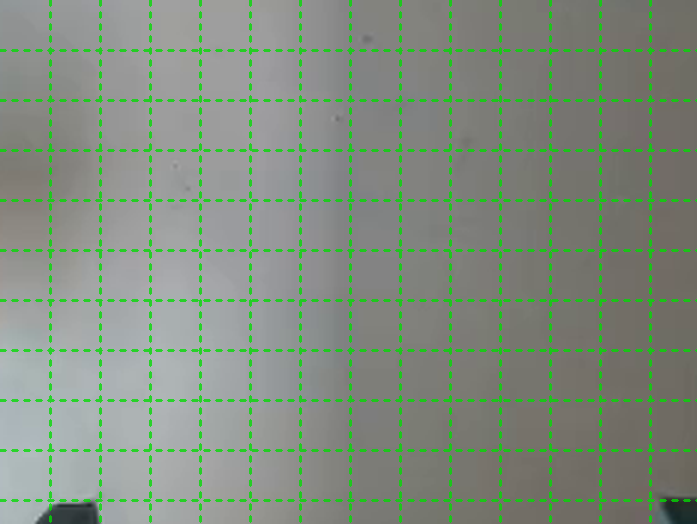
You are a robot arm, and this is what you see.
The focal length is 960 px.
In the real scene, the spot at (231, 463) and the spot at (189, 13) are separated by 31.1 cm, point to point.
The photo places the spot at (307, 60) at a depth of 62.7 cm.
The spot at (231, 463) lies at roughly 69.5 cm from the camera.
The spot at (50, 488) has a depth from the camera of 72.4 cm.
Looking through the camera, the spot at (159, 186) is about 66.3 cm away.
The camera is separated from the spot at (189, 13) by 63.5 cm.
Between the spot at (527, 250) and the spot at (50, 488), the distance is 38.3 cm.
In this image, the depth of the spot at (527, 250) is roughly 62.6 cm.
